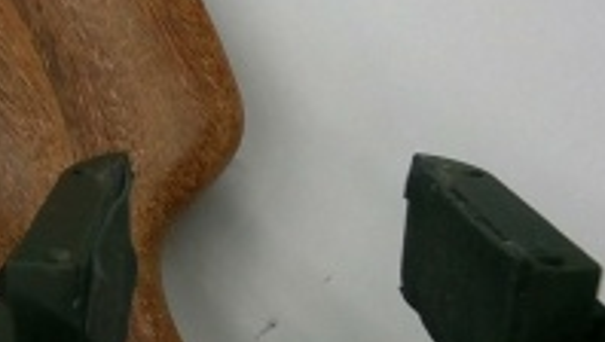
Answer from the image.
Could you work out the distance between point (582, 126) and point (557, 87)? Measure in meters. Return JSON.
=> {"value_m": 0.013}
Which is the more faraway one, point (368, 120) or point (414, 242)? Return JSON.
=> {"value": "point (368, 120)"}
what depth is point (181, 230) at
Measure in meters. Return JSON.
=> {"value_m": 0.169}
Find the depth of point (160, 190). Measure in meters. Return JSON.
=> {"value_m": 0.140}
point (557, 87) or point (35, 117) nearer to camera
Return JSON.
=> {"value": "point (35, 117)"}
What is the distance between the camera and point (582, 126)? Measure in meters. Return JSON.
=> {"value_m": 0.182}
